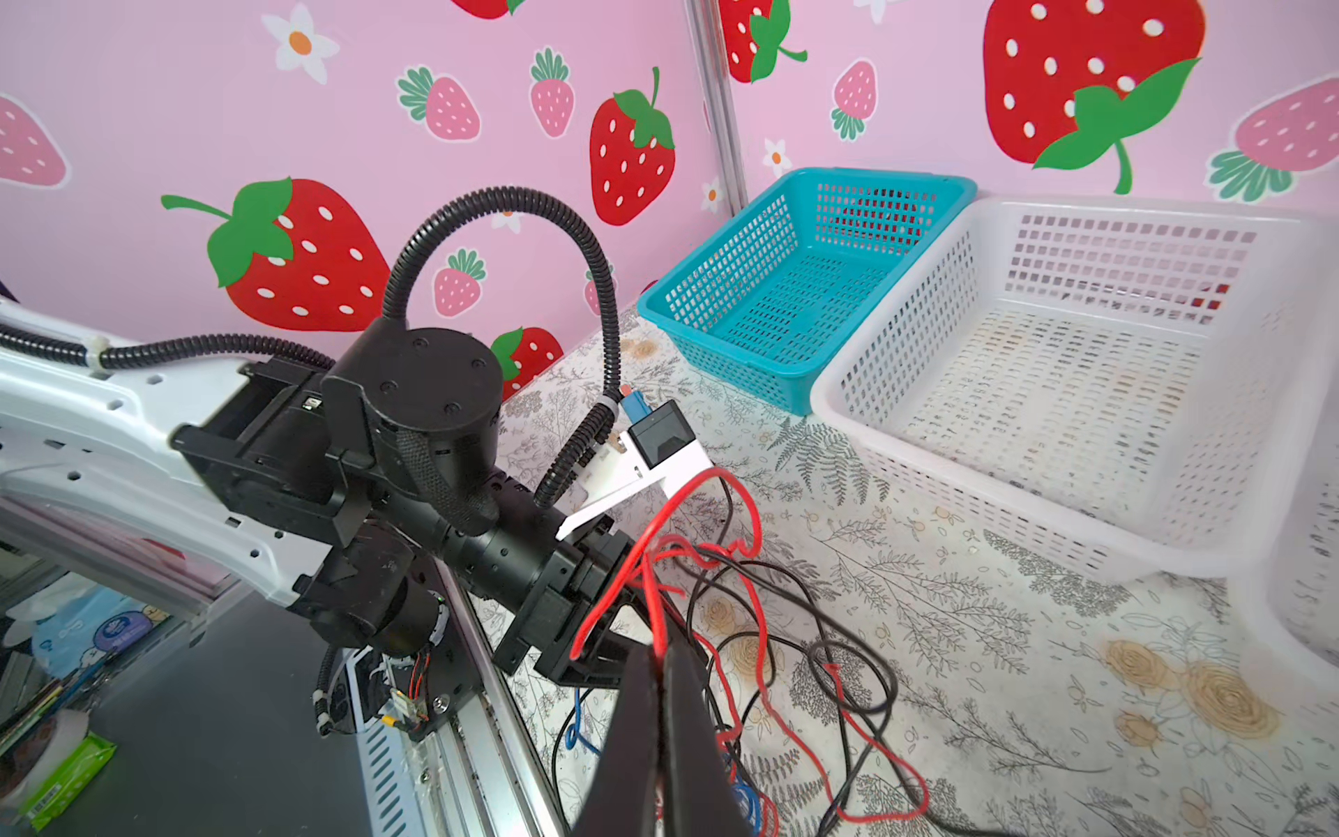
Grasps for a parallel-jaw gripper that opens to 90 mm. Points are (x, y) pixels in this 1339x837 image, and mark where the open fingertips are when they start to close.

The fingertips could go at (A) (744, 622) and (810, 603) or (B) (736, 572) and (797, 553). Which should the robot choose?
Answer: A

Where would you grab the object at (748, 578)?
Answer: [[744, 620], [810, 607]]

